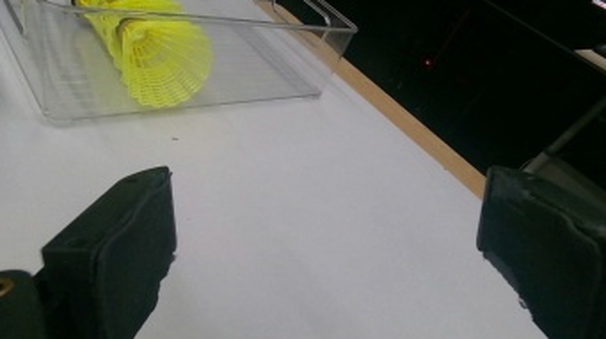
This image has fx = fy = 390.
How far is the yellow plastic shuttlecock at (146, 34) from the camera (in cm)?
23.1
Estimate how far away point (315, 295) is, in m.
0.219
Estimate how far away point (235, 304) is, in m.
0.196
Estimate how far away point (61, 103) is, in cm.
23.2
